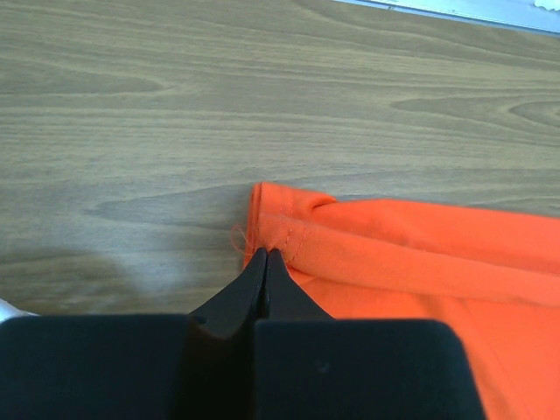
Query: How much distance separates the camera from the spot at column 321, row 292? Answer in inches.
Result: The spot at column 321, row 292 sits about 8.0in away.
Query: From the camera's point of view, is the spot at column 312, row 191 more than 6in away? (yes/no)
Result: Yes.
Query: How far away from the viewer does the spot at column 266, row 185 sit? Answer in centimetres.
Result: It's about 20.2cm away.
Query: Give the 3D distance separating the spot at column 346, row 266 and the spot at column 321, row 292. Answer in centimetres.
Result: Straight line: 2.2cm.
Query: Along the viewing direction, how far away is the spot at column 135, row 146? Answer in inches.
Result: I'd say 7.5in.
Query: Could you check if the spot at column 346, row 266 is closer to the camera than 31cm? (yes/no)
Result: Yes.
